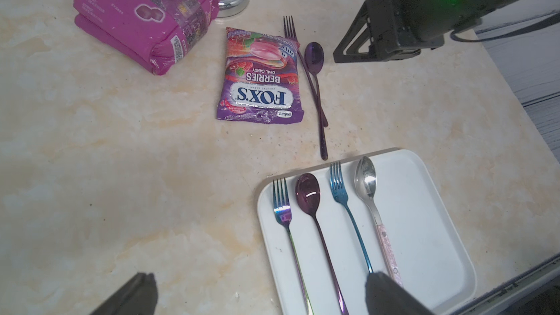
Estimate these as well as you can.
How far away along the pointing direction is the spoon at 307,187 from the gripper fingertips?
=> 18.3 centimeters
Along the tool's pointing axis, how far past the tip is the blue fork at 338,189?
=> 20.4 centimeters
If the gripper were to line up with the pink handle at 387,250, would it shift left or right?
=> right
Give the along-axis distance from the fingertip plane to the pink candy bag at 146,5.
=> 26.9 centimeters
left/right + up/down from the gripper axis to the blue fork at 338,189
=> right by 12.8 centimeters / down by 11.2 centimeters
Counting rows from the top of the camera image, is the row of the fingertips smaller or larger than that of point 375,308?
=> smaller
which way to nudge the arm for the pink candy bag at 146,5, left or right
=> left
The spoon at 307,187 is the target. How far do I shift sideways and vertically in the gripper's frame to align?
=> right by 7.6 centimeters / down by 9.4 centimeters
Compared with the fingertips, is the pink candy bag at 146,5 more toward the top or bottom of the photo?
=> top
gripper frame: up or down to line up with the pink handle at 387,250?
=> down
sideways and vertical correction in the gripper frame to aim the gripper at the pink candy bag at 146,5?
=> left by 13.3 centimeters / up by 11.0 centimeters
